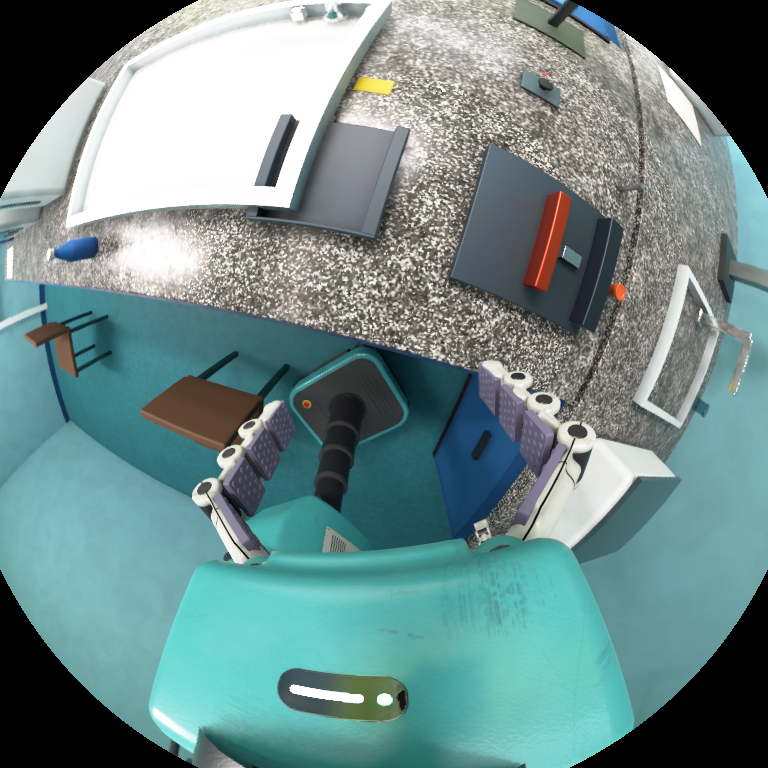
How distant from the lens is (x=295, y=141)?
27.1cm

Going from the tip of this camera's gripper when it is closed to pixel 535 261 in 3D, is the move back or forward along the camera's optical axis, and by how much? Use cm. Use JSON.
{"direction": "forward", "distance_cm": 21.3}

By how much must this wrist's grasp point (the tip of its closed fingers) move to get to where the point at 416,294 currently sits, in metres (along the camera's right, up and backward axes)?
(0.060, 0.170, -0.294)

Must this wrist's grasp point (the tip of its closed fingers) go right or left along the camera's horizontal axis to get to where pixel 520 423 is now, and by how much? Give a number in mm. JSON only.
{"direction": "right", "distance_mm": 61}

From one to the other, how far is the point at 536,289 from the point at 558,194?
191 millimetres

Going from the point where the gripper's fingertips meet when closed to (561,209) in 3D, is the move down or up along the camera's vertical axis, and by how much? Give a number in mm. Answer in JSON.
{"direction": "up", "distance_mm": 311}

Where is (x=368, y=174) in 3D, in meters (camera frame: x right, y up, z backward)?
(-0.027, 0.359, -0.338)

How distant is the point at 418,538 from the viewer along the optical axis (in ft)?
7.420

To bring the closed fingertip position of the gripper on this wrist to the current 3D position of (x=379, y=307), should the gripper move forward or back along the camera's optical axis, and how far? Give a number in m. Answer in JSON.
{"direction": "forward", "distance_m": 0.305}

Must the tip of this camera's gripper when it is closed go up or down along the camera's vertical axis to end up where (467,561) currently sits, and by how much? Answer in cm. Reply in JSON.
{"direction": "down", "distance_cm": 2.2}

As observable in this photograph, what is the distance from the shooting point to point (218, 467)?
186.9 centimetres

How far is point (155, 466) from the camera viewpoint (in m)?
1.947

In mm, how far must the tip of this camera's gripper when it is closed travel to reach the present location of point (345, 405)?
1069

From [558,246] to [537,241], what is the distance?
1.72 inches

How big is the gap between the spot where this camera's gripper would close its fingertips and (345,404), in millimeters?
1077

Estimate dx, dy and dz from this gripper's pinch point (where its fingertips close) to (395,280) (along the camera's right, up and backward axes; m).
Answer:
(0.022, 0.193, -0.284)

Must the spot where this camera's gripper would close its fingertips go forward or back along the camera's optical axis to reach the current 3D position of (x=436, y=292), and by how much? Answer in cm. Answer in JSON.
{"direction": "forward", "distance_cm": 29.2}

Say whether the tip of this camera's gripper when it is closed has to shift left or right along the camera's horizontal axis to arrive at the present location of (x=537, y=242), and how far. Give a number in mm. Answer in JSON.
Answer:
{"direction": "right", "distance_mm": 279}

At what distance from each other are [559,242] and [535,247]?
1.94 inches

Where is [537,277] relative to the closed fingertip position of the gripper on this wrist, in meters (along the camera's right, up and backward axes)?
(0.262, 0.189, -0.207)
